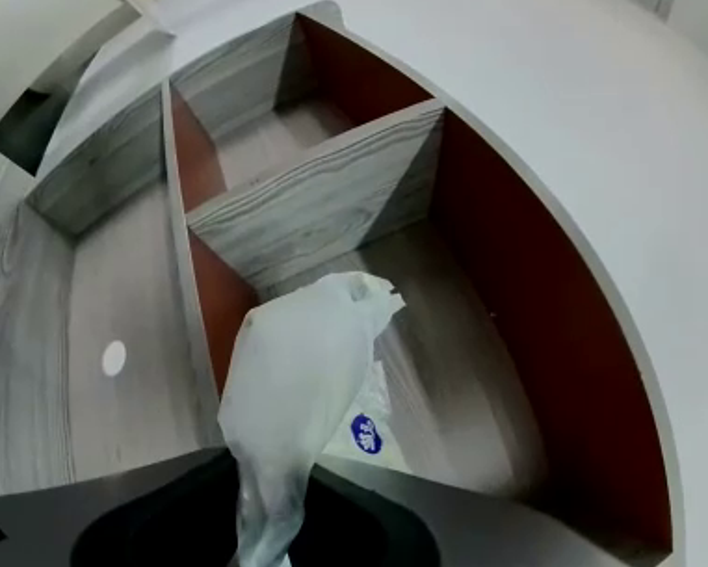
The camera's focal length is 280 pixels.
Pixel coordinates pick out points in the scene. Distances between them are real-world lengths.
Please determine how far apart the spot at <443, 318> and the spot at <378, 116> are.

approximately 22.3 cm

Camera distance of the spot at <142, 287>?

approximately 31.6 cm

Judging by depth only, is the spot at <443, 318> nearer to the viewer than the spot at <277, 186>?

no

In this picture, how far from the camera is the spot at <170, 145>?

approximately 21.7 cm

